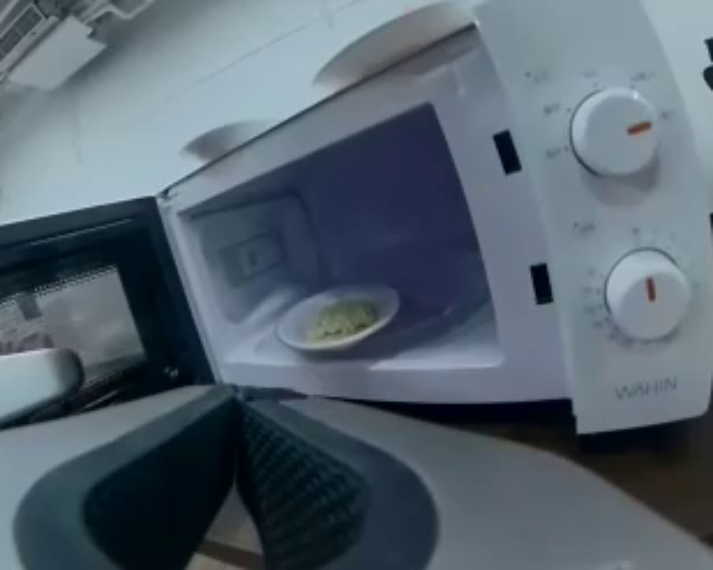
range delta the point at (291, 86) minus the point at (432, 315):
1.73 m
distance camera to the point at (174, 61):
2.07 m
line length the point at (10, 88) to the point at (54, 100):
0.50 m
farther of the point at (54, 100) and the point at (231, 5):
the point at (54, 100)
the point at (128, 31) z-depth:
2.01 m
